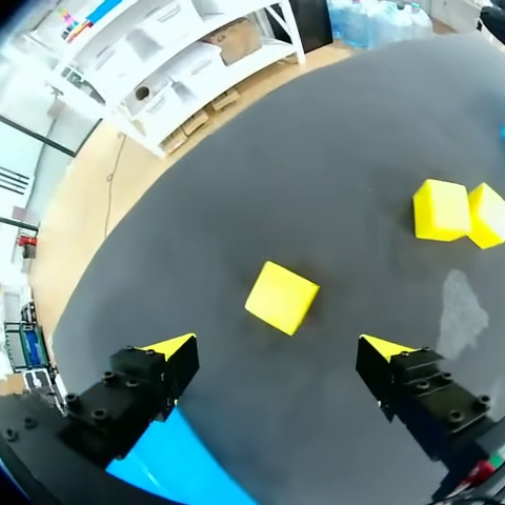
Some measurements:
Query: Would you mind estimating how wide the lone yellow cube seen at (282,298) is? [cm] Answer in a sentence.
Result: For the lone yellow cube seen at (282,298), the width is 3.2 cm.
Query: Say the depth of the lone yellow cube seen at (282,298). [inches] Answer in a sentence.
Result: From where the picture was taken, the lone yellow cube seen at (282,298) is about 4.6 in away.
